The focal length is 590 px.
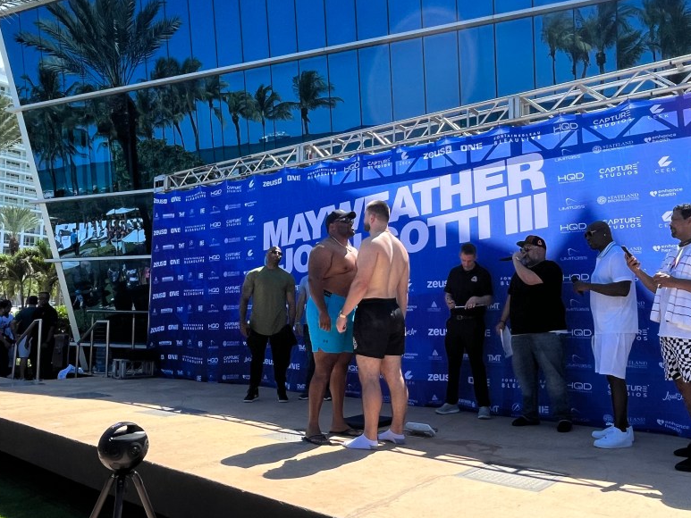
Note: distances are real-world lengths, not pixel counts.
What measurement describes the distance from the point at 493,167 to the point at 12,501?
5157mm

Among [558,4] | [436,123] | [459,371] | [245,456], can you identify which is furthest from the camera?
[558,4]

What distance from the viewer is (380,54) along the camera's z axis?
14141mm

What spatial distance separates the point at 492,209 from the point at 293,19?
36.2ft

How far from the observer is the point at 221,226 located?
875cm

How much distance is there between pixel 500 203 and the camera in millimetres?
5771

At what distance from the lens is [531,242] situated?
5100 millimetres

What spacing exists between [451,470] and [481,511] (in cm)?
80

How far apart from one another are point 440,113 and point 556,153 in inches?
72.7

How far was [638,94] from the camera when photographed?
5295 mm

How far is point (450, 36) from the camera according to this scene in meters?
13.5

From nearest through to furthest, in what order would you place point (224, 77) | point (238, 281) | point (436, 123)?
point (436, 123) < point (238, 281) < point (224, 77)

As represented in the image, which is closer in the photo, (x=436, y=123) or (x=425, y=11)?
(x=436, y=123)

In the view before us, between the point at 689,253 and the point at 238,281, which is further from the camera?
the point at 238,281

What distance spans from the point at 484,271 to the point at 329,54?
10564 millimetres

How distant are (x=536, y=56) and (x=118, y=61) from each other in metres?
11.4

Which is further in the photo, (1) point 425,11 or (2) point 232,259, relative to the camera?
(1) point 425,11

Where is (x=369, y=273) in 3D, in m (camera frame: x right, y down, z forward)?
(0.16, 0.10, 4.04)

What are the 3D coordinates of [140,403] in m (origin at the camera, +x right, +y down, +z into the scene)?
(-2.24, 1.58, 6.40)

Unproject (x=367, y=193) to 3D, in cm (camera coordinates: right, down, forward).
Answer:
(26, -76, 683)

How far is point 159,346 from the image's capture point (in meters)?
9.55

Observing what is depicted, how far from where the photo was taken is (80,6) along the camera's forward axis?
17.1m

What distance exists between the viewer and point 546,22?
41.7 ft
